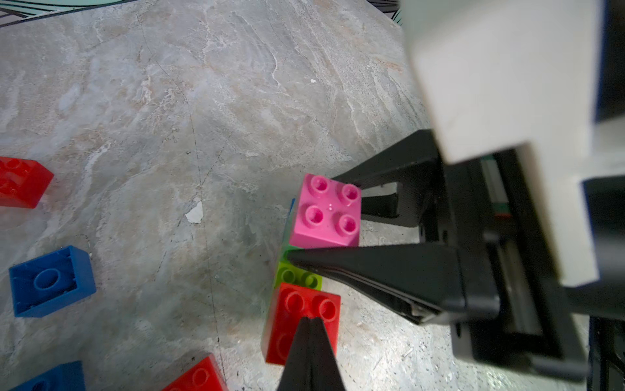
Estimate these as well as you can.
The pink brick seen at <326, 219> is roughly 3.2 centimetres across.
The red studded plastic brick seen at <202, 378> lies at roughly 14.3 centimetres from the camera.
